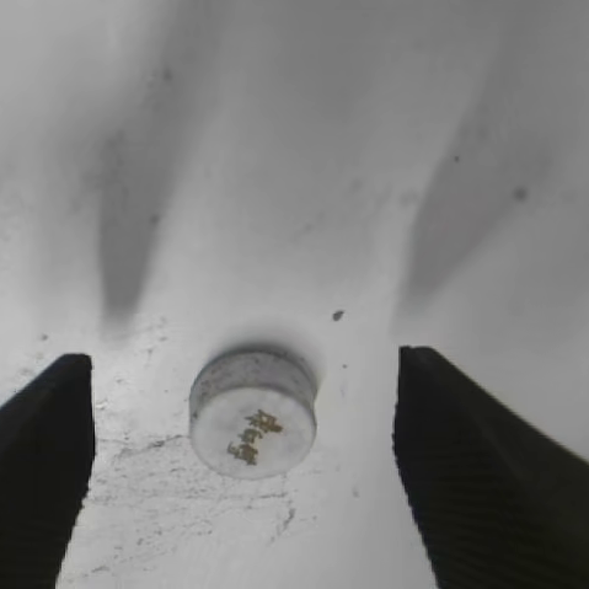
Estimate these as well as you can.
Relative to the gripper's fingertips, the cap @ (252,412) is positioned 0.1cm right, 0.9cm down and 0.7cm forward.
